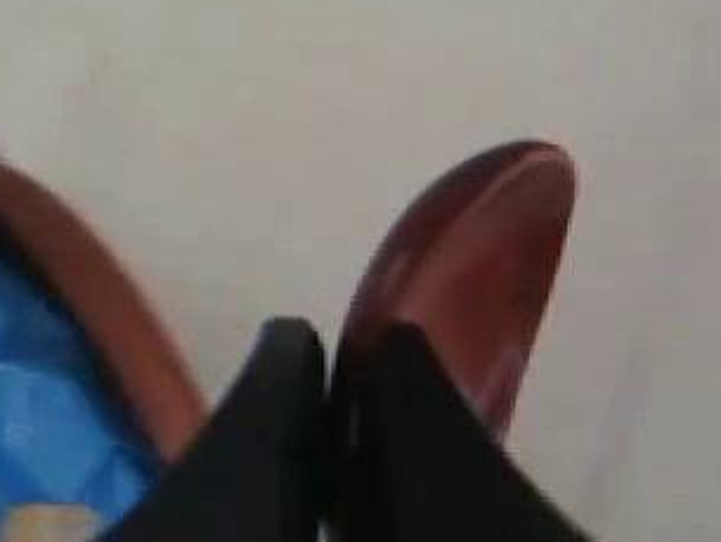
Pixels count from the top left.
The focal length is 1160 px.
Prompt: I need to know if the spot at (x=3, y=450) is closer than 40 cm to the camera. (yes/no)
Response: Yes

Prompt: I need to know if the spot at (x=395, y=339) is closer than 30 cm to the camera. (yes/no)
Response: Yes

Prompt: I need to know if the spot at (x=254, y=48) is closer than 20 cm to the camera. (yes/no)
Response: No

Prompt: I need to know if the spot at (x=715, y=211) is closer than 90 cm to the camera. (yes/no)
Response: Yes

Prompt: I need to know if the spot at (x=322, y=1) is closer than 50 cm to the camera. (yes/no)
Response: Yes

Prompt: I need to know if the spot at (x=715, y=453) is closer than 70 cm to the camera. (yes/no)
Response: Yes

